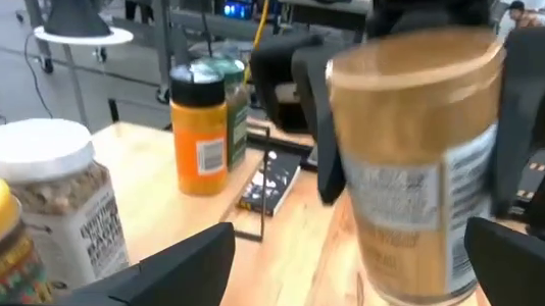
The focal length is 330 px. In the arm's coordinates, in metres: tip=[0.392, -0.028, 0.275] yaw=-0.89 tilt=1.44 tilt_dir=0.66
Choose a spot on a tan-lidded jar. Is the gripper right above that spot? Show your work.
Tan-lidded jar: pixel (414, 82)
Spot straight below the gripper: below the image
Gap right in the image ≈ 0.010 m
Gap up in the image ≈ 0.010 m
Image right, in the arm's axes = (cos(yaw), sin(yaw)) = (cos(-0.89), sin(-0.89)) = (0.629, -0.777)
Image up, in the arm's axes = (-sin(yaw), cos(yaw)) = (0.777, 0.629)
Move = gap right × image right + gap up × image up = 0.010 × (0.629, -0.777) + 0.010 × (0.777, 0.629) = (0.014, -0.001) m
Target = tip + move = (0.392, -0.028) + (0.014, -0.001) = (0.406, -0.029) m
Distance to move = √(0.014² + (-0.001)²) = 0.014 m
Lined up (within 0.02 m)? 0.014 < 0.02, so yes
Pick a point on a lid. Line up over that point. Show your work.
Lid: pixel (41, 147)
Spot straight below the gripper: below the image
Gap right in the image ≈ -0.144 m
Gap up in the image ≈ 0.060 m
Image right, in the arm's axes = (cos(yaw), sin(yaw)) = (cos(-0.89), sin(-0.89)) = (0.629, -0.777)
Image up, in the arm's axes = (-sin(yaw), cos(yaw)) = (0.777, 0.629)
Move = gap right × image right + gap up × image up = -0.144 × (0.629, -0.777) + 0.060 × (0.777, 0.629) = (-0.044, 0.150) m
Target = tip + move = (0.392, -0.028) + (-0.044, 0.150) = (0.348, 0.122) m
Distance to move = √((-0.044)² + 0.150²) = 0.156 m
Lined up before the move (within 0.02 m)? 0.156 ≥ 0.02, so no
